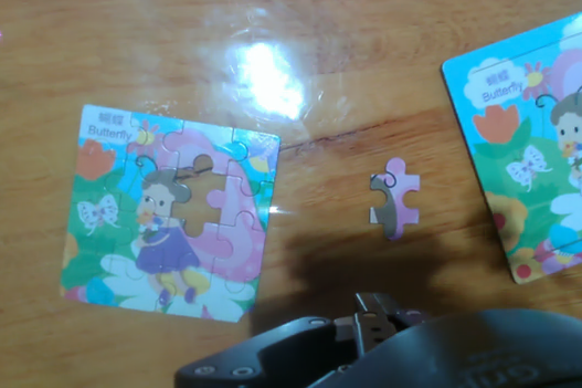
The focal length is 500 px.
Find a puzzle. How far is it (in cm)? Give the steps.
Position in the image: (140, 266)
Edges: (72, 201), (266, 229)
Size in the image = sqrt((266 - 72)^2 + (229 - 201)^2) = 196 px
Physical size ≈ 12.0 cm
Distance from the camera = focal length * physical size / size in the image = 500 * 12.0 / 196 = 30.6 cm
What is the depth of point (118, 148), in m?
0.31
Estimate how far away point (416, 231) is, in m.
0.32
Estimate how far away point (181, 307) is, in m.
0.31
